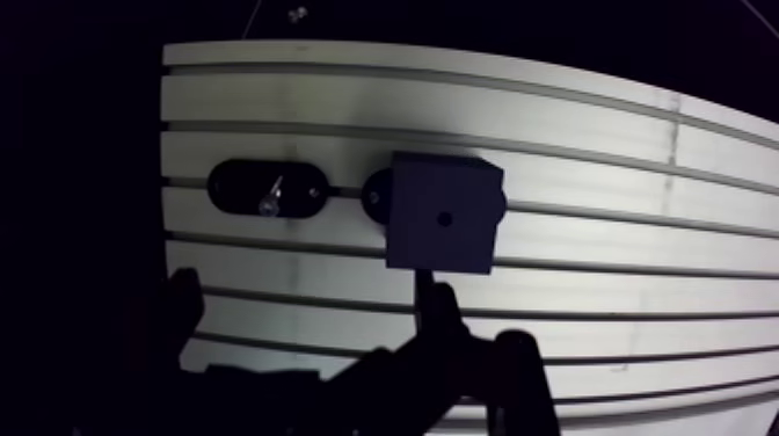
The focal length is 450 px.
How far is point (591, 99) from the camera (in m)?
0.346
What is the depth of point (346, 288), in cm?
38.6
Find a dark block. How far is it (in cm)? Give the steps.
Location: (448, 212)
Opposite edges: (391, 209), (501, 217)
Span in pixels = √((501 − 391)² + (217 − 209)²) = 110 px
Physical span ≈ 7.5 cm
Depth = focal length × physical span ÷ span in pixels = 450 × 7.5 ÷ 110 = 30.7 cm
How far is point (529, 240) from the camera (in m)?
0.373
